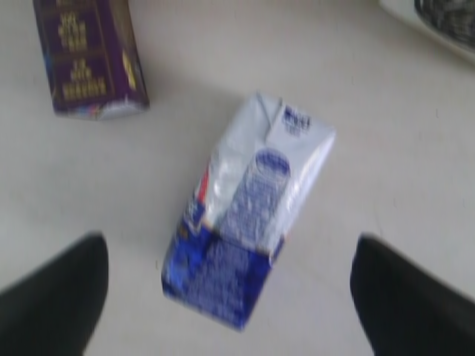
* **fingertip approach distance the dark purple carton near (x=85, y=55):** 6 cm
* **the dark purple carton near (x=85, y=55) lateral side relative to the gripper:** left
